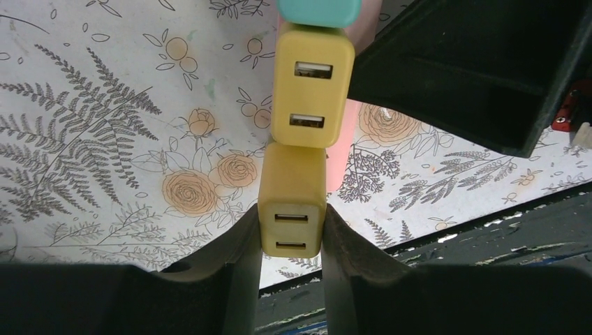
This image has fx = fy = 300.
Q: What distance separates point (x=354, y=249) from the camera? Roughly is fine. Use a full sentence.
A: As far as I can tell, point (x=354, y=249) is 9 cm from the camera.
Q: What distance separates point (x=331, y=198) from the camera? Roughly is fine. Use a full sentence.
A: As far as I can tell, point (x=331, y=198) is 22 cm from the camera.
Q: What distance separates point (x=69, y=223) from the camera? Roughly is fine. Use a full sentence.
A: As far as I can tell, point (x=69, y=223) is 23 cm from the camera.
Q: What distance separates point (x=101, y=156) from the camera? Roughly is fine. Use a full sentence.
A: As far as I can tell, point (x=101, y=156) is 20 cm from the camera.
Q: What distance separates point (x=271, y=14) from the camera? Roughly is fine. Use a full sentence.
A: As far as I can tell, point (x=271, y=14) is 15 cm from the camera.
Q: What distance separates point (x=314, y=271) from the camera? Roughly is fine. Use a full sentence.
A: As far as I can tell, point (x=314, y=271) is 26 cm from the camera.
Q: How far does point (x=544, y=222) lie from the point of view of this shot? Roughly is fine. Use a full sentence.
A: The estimated depth of point (x=544, y=222) from the camera is 22 cm.
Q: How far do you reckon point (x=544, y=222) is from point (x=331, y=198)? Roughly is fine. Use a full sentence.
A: The actual distance between point (x=544, y=222) and point (x=331, y=198) is close to 16 cm.
